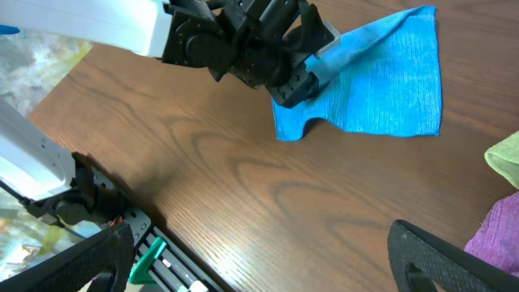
What's the remaining forward stroke to the green cloth at <501, 155> (m)? Format: JSON
Answer:
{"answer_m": 0.230}
How far across, left or right, is the purple cloth at <492, 246> from the jaws (m)? Format: JSON Positive means right.
Answer:
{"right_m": 0.276}
Which direction, left or right, aligns the end effector with the green cloth at <501, 155>? Format: JSON
Answer:
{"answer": "right"}
What forward distance along the gripper's pointing direction separates the fingertips from the purple cloth at <492, 246> (m)? Format: JSON
Answer:
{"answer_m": 0.160}
